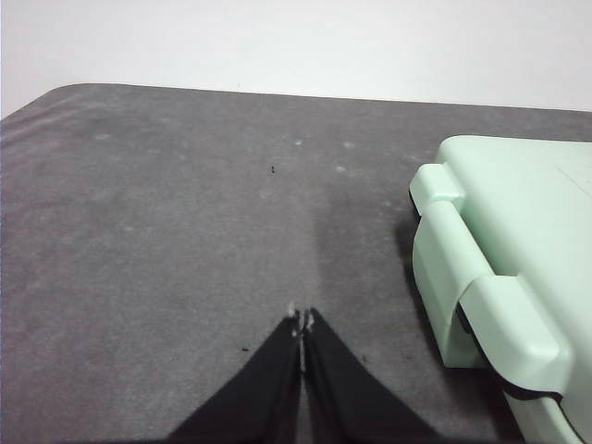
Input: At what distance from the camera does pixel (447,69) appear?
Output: Around 26.1in
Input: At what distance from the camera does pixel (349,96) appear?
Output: Around 27.0in
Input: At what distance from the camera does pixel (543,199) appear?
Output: Around 9.9in
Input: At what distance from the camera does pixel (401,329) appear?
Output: Around 10.8in
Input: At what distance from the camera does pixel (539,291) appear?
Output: Around 7.5in
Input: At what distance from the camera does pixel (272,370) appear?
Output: Around 3.4in
